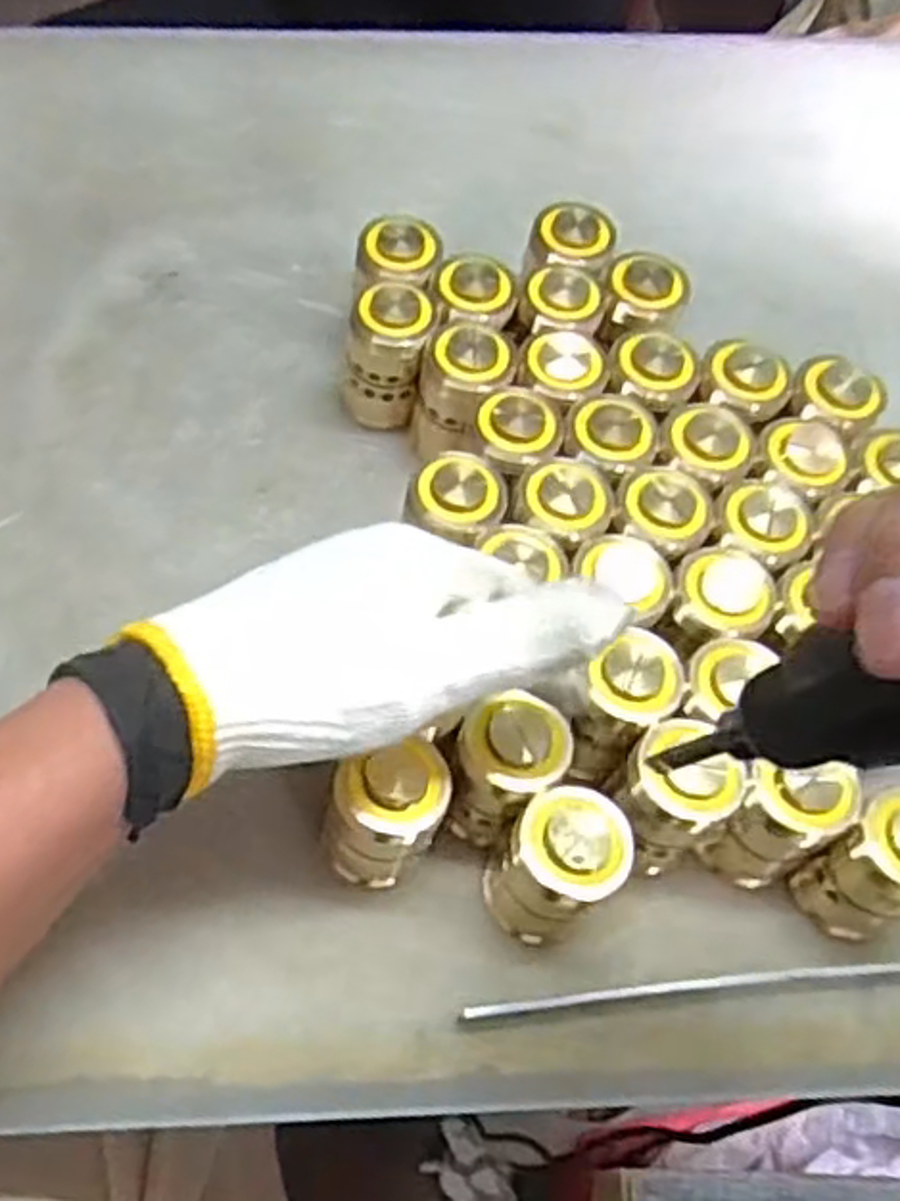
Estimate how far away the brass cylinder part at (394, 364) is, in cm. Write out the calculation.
Edge pixels: (407, 281), (364, 428)
True span ≈ 6.9 cm
Span in pixels = √((407 − 364)² + (428 − 281)²) = 153 px
Focal length ≈ 1100 px
Distance from the camera = focal length × true span ÷ span in pixels = 1100 × 6.9 ÷ 153 = 49.6 cm
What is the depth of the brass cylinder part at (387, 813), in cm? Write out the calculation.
Edge pixels: (387, 747), (387, 888)
True span ≈ 5.1 cm
Span in pixels = 888 − 747 = 141 px
Distance from the camera = focal length × true span ÷ span in pixels = 1100 × 5.1 ÷ 141 = 39.8 cm
